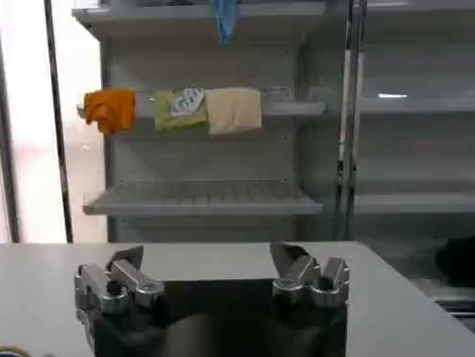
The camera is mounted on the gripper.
The cloth located at [233, 103] width in cm?
=> ~19.0 cm.
